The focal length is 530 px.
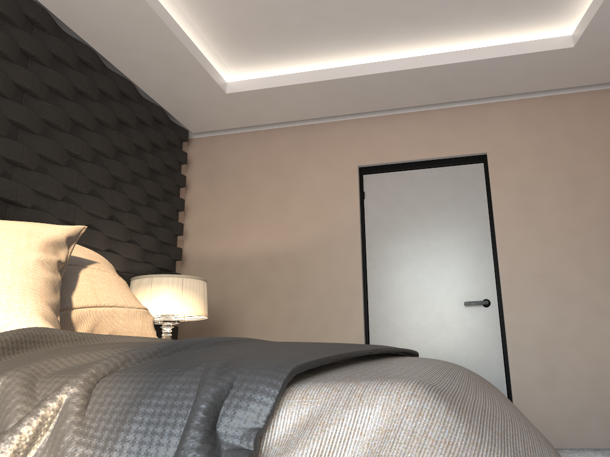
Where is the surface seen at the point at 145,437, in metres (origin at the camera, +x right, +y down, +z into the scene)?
(-0.15, 0.20, 0.52)

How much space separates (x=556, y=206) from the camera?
361cm

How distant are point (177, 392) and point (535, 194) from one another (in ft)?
11.9

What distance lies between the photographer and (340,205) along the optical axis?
13.4ft

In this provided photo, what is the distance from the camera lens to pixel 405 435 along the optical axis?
462mm

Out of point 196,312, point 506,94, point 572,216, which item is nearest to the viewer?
point 196,312

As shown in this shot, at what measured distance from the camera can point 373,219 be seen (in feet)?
13.3

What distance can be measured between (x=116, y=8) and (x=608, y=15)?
2.79 metres

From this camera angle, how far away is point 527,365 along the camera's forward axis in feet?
11.2

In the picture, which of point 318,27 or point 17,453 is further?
point 318,27

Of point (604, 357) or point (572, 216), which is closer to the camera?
point (604, 357)

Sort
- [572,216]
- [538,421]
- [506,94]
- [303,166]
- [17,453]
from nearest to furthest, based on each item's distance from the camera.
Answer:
[17,453]
[538,421]
[572,216]
[506,94]
[303,166]

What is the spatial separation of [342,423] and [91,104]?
3.30 metres

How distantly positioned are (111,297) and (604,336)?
10.2 ft

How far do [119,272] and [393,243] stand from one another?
1.90 metres

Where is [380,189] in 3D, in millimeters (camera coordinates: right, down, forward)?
(596, -307, 4086)

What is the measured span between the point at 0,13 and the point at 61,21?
551mm

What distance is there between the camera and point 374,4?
10.3 ft

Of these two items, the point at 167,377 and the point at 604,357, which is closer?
the point at 167,377

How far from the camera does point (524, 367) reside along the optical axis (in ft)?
11.2

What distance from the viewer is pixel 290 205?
422 cm

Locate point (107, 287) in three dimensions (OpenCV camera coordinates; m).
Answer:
(-0.59, 0.18, 1.67)

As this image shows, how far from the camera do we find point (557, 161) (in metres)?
3.68
